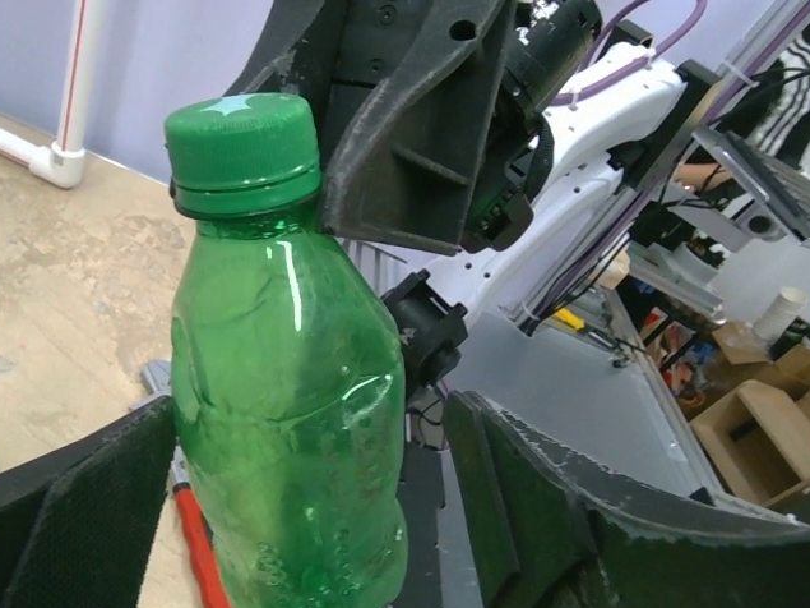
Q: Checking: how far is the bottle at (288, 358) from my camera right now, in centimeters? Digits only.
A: 11.0
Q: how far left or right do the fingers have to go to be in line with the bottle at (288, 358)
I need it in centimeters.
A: 0.5 to the left
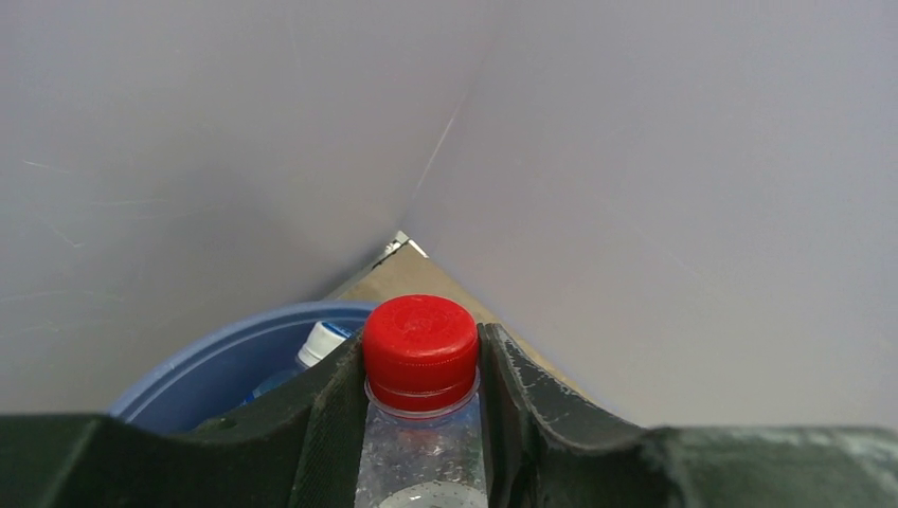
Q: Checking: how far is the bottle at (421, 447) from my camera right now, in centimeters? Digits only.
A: 13.2
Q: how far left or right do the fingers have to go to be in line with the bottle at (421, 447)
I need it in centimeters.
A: 0.2 to the left
